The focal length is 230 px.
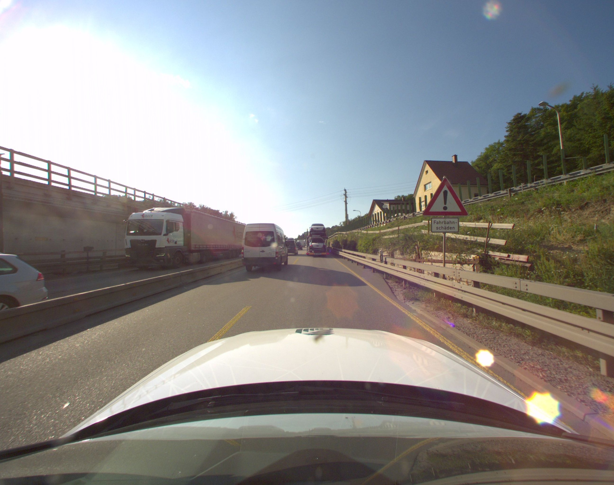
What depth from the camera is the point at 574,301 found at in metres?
2.73

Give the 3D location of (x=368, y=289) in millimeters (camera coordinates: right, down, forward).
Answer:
(1889, 1571, 7600)

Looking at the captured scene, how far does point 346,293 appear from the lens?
7.10m

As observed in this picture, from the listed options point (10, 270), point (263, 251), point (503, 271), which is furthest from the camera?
point (263, 251)

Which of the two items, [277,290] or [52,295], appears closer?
[52,295]

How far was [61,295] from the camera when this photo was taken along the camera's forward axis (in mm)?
5212

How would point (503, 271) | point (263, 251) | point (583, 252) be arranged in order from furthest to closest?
point (263, 251) → point (503, 271) → point (583, 252)

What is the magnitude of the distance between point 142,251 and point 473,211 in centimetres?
2047

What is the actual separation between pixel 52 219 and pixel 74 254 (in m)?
2.76

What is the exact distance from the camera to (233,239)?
2520cm

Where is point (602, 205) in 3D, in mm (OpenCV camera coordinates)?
(10380, -1244, 8195)

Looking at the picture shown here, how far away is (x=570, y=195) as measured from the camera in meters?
9.26

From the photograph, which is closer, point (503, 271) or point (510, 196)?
point (503, 271)

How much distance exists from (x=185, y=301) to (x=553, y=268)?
9.19 m

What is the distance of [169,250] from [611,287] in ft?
56.4

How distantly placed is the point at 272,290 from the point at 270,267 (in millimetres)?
4823

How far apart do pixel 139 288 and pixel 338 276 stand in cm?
731

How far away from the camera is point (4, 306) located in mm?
4251

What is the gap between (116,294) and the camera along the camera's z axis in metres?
5.77

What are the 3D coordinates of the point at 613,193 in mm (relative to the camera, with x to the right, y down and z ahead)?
(10559, -1629, 8028)

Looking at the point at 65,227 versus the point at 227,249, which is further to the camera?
the point at 227,249

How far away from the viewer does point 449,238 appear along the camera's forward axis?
9.64 m

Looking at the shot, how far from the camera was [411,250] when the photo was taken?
11.2 m
